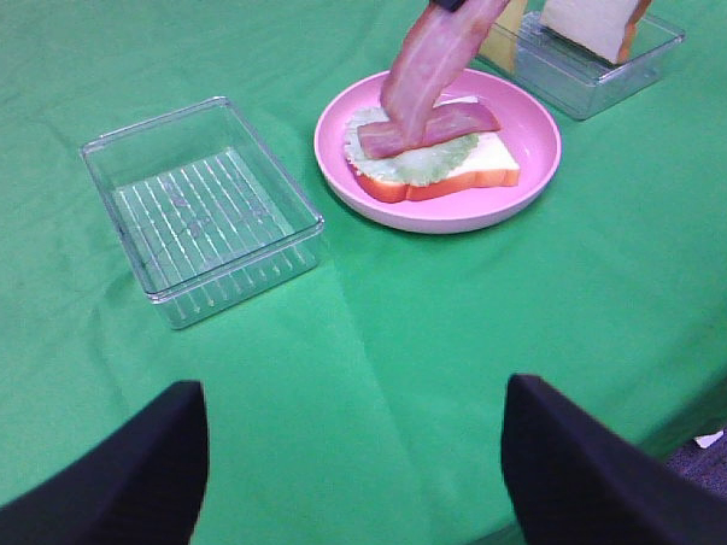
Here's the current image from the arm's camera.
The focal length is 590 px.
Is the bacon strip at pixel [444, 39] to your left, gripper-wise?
No
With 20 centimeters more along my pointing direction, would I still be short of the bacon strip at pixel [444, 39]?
Yes
